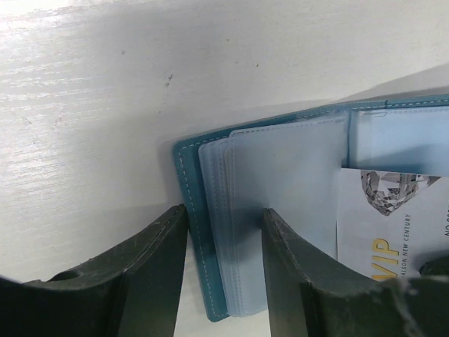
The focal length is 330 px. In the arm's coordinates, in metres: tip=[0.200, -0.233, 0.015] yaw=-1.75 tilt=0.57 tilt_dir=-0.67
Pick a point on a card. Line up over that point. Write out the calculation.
Card: pixel (404, 209)
Spot straight below the gripper: (225, 212)
Error right in the image ~ 0.077 m
Error up in the image ~ 0.002 m
Image right, in the arm's axes = (cos(yaw), sin(yaw)) = (cos(-1.75), sin(-1.75)) = (-0.178, -0.984)
Image up, in the arm's axes = (-sin(yaw), cos(yaw)) = (0.984, -0.178)
Move = error right * image right + error up * image up = 0.077 * (-0.178, -0.984) + 0.002 * (0.984, -0.178) = (-0.012, -0.076) m
New position = tip + move = (0.200, -0.233) + (-0.012, -0.076) = (0.188, -0.309) m
Distance to move = sqrt((-0.012)**2 + (-0.076)**2) = 0.077 m
Lined up before moving (within 0.02 m)? 0.077 >= 0.02, so no
